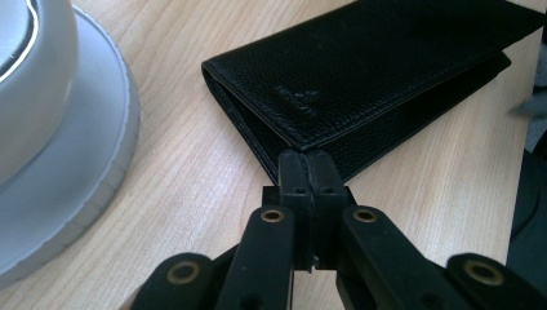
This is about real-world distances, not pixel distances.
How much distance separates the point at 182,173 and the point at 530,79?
25.3cm

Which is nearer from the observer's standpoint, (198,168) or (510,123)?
(198,168)

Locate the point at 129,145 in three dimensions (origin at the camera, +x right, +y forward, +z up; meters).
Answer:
(-0.073, 0.140, 0.005)

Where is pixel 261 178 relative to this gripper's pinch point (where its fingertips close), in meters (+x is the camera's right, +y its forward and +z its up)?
(-0.016, 0.036, -0.005)

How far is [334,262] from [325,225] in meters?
0.012

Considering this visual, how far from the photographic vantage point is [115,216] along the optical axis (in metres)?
0.133

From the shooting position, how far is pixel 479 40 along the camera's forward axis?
0.151 metres

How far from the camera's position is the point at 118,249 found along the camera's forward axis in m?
0.128

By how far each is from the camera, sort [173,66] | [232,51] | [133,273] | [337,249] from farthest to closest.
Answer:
1. [173,66]
2. [232,51]
3. [133,273]
4. [337,249]

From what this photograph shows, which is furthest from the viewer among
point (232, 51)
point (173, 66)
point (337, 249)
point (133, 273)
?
point (173, 66)

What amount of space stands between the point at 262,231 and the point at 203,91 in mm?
120

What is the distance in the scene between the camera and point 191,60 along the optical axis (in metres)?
0.172

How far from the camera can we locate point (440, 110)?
0.564 feet

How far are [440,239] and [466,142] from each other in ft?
0.219

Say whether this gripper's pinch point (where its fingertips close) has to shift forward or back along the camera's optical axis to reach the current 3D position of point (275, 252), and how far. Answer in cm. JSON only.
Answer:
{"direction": "back", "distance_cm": 5.4}

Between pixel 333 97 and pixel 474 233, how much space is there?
117mm

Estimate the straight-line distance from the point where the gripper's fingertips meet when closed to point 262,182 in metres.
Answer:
0.039

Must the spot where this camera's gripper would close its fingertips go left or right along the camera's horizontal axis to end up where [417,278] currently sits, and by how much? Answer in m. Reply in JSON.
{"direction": "right", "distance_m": 0.017}

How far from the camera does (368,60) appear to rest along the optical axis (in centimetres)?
13.5

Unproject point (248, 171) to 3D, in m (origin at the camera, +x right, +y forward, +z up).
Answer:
(-0.014, 0.150, -0.008)

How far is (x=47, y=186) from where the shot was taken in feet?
0.401

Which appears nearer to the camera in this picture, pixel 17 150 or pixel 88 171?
pixel 17 150

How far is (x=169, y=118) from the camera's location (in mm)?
156

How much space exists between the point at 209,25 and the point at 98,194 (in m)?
0.124

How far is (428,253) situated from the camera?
14.6 centimetres

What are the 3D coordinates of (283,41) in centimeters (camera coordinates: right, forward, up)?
(0.5, 15.1, 6.1)
